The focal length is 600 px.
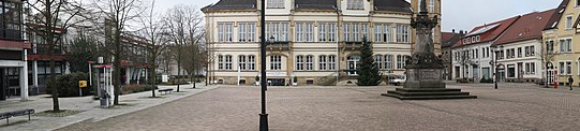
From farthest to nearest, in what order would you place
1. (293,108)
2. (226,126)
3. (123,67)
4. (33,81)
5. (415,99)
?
1. (123,67)
2. (33,81)
3. (415,99)
4. (293,108)
5. (226,126)

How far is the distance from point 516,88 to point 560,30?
1568 cm

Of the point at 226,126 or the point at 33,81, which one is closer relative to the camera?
the point at 226,126

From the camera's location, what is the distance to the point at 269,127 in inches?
611

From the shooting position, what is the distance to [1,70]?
30.7 m

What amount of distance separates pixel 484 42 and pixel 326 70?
25.5 metres

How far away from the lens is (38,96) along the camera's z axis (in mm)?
38633

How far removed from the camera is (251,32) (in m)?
65.9

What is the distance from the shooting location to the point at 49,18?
20803mm

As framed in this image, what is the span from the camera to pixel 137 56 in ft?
195

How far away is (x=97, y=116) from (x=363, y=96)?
17669 millimetres

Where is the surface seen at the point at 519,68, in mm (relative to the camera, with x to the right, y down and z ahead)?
(27421, 318, 70632)

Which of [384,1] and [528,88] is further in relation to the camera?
[384,1]

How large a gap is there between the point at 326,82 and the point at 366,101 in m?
37.1

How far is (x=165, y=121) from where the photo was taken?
17.3m

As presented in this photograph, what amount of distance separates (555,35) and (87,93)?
152 ft

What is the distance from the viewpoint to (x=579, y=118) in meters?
17.5

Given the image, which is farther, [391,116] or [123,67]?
[123,67]

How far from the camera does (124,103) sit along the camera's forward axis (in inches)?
1078

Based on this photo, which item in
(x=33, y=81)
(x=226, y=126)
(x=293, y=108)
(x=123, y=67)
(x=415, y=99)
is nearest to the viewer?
(x=226, y=126)

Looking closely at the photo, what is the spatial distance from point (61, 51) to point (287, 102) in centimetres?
2391

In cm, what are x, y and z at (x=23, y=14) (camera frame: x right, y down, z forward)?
(-1218, -233, 2739)

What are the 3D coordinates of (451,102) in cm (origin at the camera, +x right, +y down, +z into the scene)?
(719, 164, 2635)
